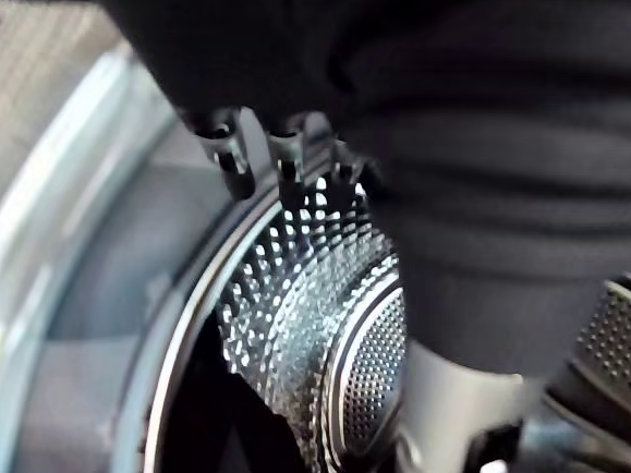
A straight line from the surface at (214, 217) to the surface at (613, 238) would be 7 inches long.
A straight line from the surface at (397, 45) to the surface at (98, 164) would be 7 inches long.
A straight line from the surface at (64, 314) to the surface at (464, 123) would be 7 inches long.
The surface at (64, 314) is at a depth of 6 inches.
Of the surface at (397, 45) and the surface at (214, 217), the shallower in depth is the surface at (397, 45).
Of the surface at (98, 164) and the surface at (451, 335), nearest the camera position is the surface at (451, 335).
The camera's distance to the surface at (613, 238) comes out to 2 inches.
